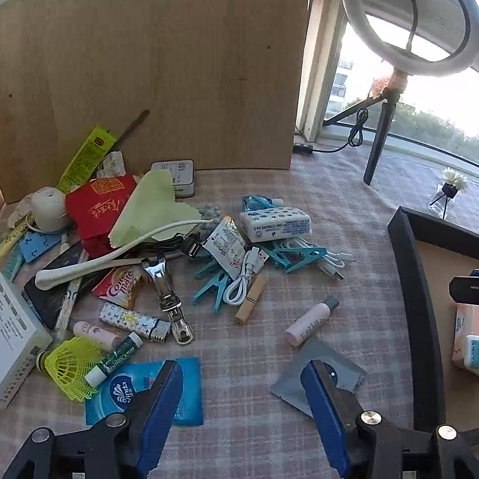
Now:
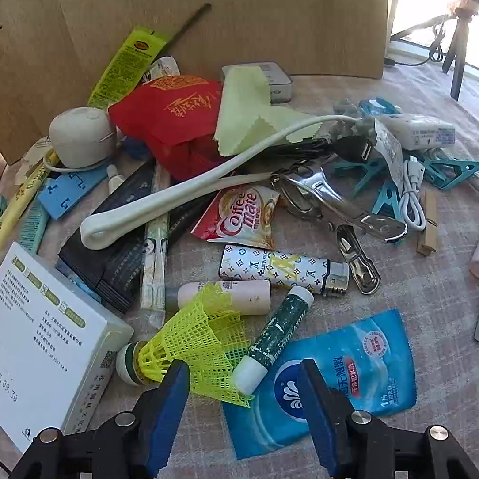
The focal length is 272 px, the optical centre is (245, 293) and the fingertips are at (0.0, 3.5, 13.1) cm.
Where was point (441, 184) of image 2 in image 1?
[283, 268]
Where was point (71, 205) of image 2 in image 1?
[37, 255]
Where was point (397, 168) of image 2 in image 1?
[230, 258]
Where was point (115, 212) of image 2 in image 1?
[54, 271]
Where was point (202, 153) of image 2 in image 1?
[104, 243]
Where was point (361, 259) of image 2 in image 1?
[182, 321]
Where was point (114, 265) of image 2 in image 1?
[50, 300]
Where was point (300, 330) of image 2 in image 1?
[134, 357]
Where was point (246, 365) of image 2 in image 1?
[94, 371]
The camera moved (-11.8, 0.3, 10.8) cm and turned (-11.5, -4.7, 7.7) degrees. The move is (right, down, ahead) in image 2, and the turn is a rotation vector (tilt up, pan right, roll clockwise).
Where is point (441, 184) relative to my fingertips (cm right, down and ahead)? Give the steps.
In image 1: (283, 268)
Lens distortion: too large to triangulate
Depth by eye ≈ 18.5 cm
Right of the camera ≈ 18.0 cm
Down from the camera ≈ -10.1 cm
From the fingertips = (right, down, depth) − fingertips = (18.0, -10.1, 18.5) − (0.0, 3.5, 13.1) = (18.0, -13.6, 5.4) cm
If I closed now, would that point be between the fingertips? no
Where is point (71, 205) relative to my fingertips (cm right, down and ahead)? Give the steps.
In image 1: (37, 255)
Lens distortion: too large to triangulate
Depth by eye ≈ 19.9 cm
Right of the camera ≈ -15.6 cm
Down from the camera ≈ -8.0 cm
From the fingertips = (right, down, depth) − fingertips = (-15.6, -8.0, 19.9) − (0.0, 3.5, 13.1) = (-15.6, -11.5, 6.8) cm
If I closed now, would that point be between the fingertips? no
